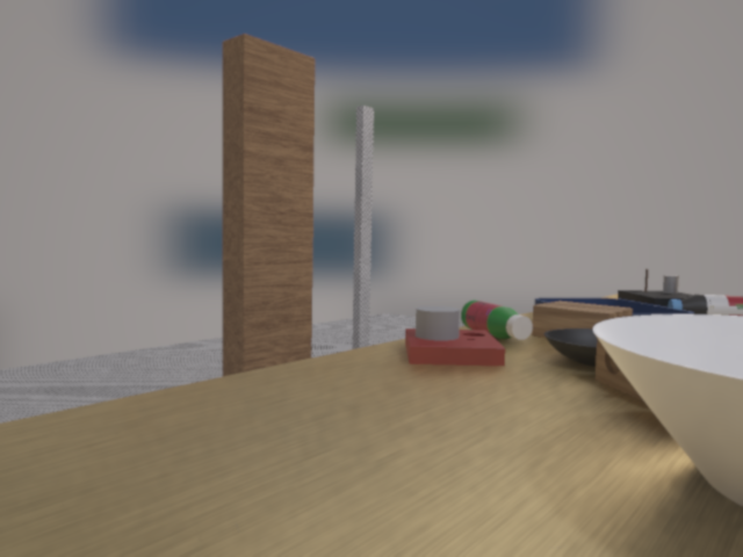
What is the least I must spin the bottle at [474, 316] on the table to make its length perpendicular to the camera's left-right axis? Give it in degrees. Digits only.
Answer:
20
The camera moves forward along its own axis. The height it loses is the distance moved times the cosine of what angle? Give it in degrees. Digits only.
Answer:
86
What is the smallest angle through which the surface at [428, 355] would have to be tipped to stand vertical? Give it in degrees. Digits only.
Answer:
0
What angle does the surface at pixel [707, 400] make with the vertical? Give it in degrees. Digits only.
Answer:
37
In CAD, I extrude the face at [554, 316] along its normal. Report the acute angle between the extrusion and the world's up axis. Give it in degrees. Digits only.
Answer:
90
